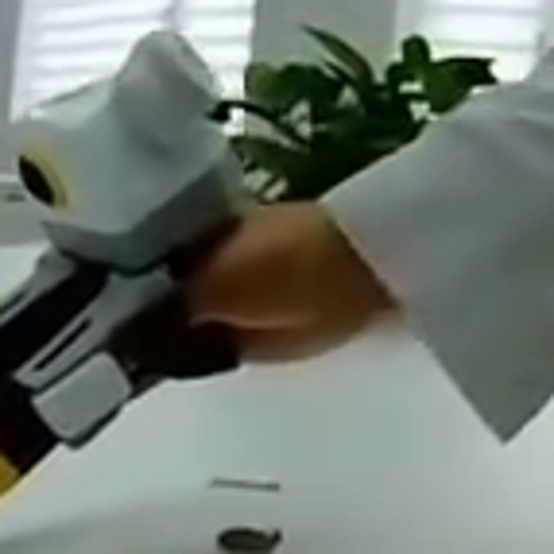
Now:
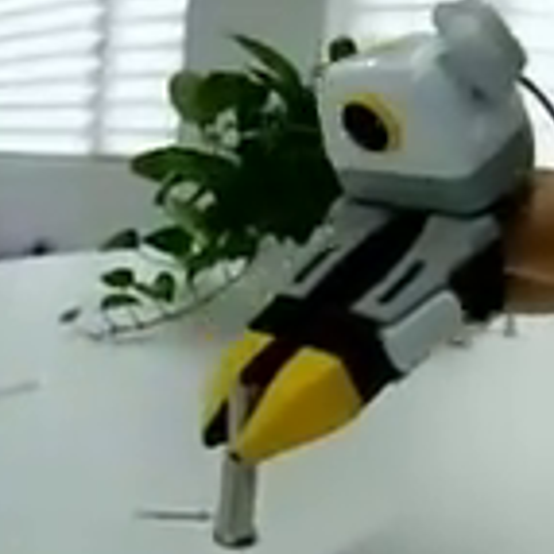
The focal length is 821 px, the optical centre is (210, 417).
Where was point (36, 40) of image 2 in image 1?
[105, 28]
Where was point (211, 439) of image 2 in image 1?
moved
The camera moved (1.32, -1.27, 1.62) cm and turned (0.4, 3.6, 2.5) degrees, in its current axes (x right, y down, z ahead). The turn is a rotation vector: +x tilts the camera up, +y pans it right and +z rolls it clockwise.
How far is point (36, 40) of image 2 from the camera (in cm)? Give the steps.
In image 1: (105, 28)
Lens distortion: too large to triangulate
Estimated depth ~ 357.8 cm
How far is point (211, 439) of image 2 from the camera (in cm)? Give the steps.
In image 1: it moved, so can't triangulate
Estimated depth ~ 30.3 cm
